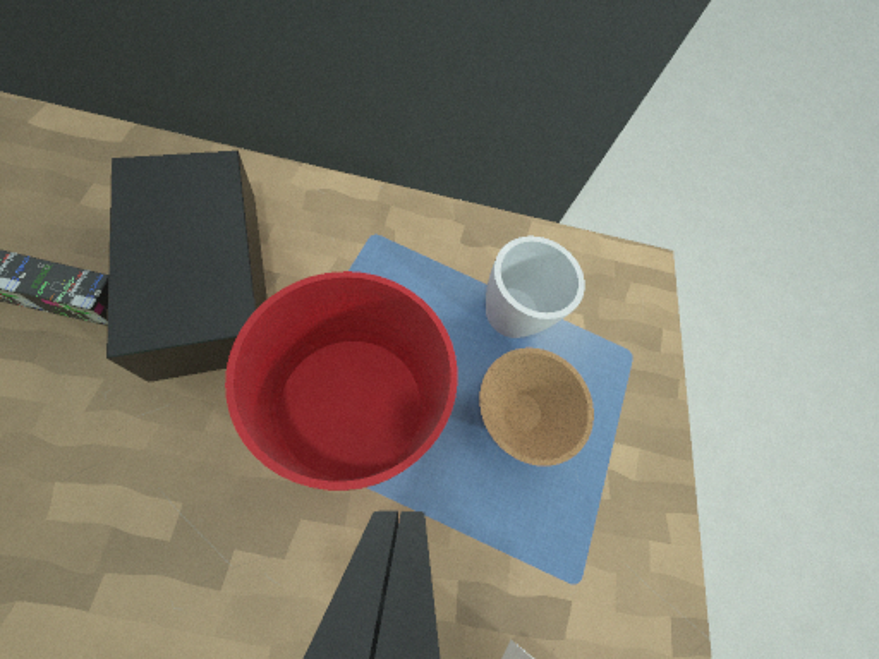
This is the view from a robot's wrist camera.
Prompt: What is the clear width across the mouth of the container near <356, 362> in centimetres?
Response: Around 12.0 centimetres

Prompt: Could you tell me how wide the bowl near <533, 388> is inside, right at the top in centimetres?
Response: Around 8.2 centimetres

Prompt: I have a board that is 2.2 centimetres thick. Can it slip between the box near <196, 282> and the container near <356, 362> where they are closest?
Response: Nope

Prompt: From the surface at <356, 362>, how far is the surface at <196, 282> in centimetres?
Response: Around 12.6 centimetres

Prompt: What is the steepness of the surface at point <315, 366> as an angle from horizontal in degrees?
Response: Around 1 degree

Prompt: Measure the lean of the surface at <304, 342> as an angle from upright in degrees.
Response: Around 6 degrees

